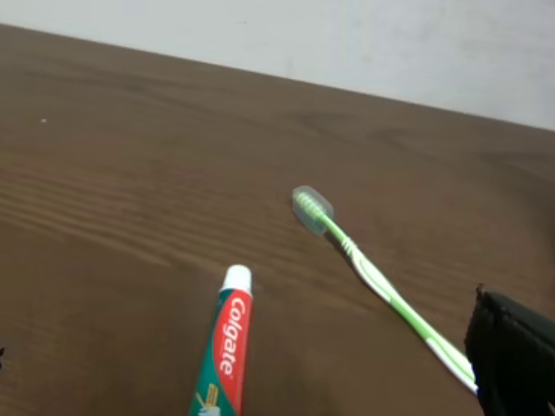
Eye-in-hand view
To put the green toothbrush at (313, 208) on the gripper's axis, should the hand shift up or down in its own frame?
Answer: In the gripper's frame, the vertical direction toward the green toothbrush at (313, 208) is down.
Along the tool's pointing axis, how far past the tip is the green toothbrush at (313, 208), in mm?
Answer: About 239 millimetres along the axis.
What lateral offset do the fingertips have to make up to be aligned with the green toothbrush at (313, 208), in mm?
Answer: Around 67 millimetres right.
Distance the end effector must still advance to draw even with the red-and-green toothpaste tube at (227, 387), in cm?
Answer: Around 9.4 centimetres forward.
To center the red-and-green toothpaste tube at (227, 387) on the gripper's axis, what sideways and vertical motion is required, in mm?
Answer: The gripper should go 3 millimetres right and 139 millimetres down.
